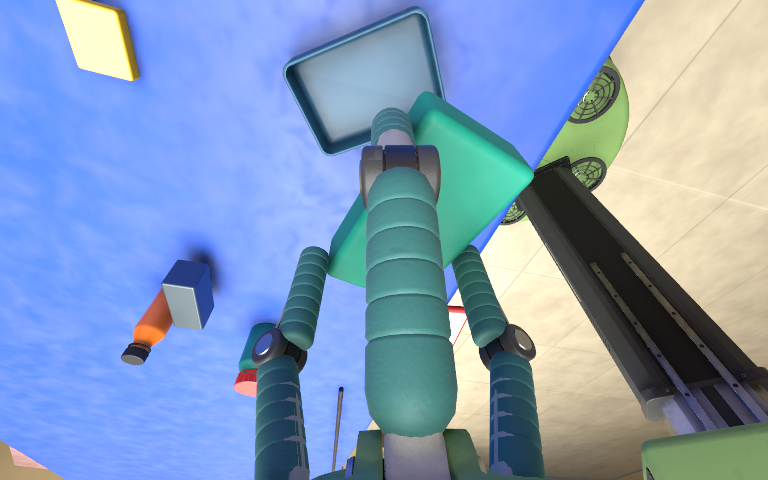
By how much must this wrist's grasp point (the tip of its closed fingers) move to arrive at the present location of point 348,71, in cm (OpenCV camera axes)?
(-3.6, -15.5, 15.9)

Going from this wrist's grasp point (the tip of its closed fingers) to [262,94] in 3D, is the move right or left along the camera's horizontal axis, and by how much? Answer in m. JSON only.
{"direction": "left", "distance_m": 0.123}

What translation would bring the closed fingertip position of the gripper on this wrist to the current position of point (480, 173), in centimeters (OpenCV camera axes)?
(3.3, -2.1, -1.8)

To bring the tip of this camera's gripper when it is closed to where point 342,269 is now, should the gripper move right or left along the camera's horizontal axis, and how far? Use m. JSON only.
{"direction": "left", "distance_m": 0.022}

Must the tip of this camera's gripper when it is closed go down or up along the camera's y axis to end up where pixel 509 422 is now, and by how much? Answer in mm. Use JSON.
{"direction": "down", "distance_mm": 55}

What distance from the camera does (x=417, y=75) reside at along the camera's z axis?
0.293 m

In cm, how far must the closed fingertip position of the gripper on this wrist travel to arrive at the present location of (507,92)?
25.6

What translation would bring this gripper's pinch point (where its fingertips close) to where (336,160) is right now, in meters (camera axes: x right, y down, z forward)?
(-0.057, -0.087, 0.222)

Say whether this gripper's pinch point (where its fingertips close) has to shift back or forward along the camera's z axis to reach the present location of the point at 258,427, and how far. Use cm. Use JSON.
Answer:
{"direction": "back", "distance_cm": 4.2}

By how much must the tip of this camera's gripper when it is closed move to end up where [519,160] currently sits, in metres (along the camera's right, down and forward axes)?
(0.047, -0.026, -0.017)

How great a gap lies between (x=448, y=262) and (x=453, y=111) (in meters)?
0.065

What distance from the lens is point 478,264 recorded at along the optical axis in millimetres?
137

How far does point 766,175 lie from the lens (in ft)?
3.988

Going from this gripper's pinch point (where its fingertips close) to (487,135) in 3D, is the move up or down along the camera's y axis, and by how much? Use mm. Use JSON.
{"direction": "up", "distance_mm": 36}

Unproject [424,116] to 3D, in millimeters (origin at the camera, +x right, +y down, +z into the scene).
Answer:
(13, -41, 103)

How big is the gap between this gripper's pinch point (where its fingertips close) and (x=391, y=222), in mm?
78

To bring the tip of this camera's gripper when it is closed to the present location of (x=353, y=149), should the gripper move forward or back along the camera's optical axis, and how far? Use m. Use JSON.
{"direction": "forward", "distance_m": 0.213}

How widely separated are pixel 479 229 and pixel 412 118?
0.174ft

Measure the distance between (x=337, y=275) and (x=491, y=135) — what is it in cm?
9.0

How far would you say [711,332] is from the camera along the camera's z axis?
0.483 m
